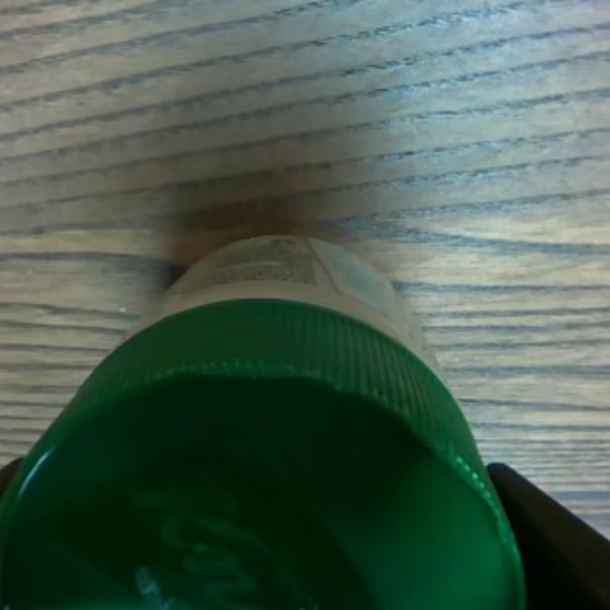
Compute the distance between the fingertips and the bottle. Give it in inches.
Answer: 1.0
